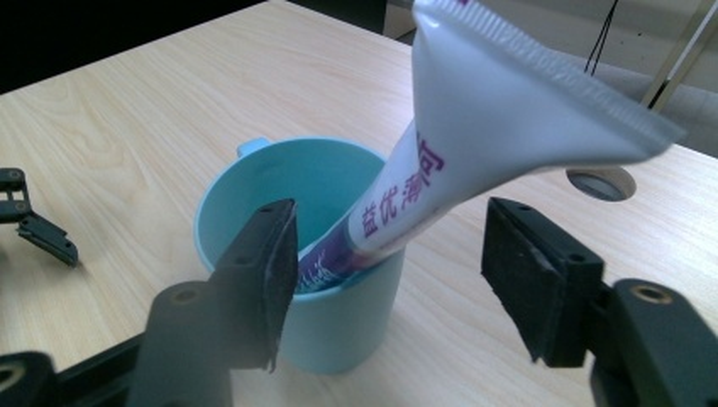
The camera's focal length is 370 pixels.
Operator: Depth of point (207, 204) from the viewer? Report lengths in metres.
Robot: 0.154 metres.
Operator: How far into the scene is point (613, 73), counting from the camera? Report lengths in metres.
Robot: 1.287 metres.
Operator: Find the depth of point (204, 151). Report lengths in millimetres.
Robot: 339 millimetres.
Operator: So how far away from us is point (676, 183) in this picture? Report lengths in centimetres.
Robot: 28.5 centimetres.
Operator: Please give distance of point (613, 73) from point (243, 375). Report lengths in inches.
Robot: 61.1 inches.
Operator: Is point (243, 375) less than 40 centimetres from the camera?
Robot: Yes.
